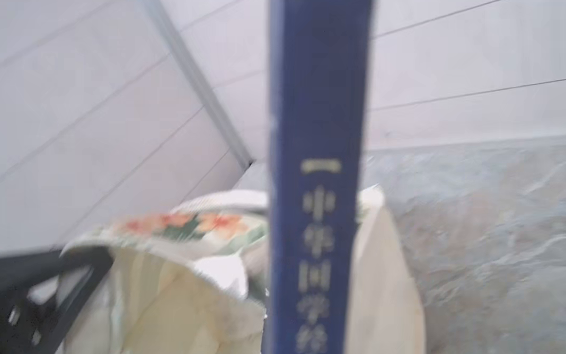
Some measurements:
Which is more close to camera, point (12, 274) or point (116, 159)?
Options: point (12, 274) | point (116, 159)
point (12, 274)
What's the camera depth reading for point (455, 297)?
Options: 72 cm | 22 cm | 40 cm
40 cm
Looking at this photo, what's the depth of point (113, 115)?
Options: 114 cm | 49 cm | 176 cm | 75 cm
75 cm
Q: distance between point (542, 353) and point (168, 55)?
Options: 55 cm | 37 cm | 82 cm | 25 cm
82 cm
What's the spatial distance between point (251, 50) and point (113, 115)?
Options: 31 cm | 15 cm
31 cm
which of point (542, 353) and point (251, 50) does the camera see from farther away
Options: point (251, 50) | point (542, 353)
point (251, 50)
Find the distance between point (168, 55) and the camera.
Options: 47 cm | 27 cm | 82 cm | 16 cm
82 cm
